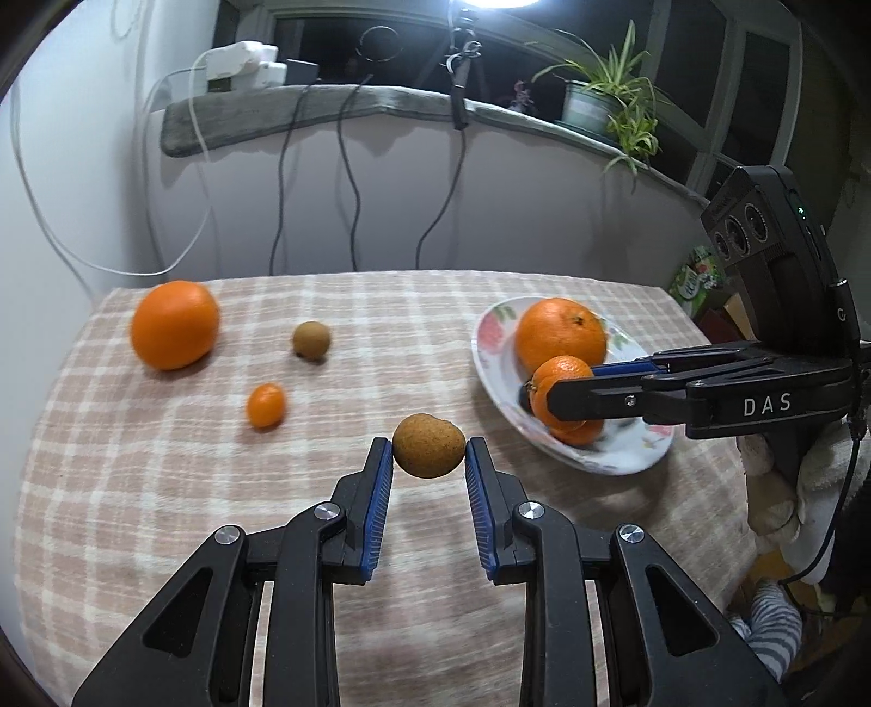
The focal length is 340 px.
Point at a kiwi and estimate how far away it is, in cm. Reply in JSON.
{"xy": [428, 445], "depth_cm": 11.4}
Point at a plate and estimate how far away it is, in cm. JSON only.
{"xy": [630, 445], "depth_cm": 20.5}
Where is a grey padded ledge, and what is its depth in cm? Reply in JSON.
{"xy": [234, 116], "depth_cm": 28.9}
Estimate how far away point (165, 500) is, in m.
0.137
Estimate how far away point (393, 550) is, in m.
0.152
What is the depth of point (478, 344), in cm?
23.1
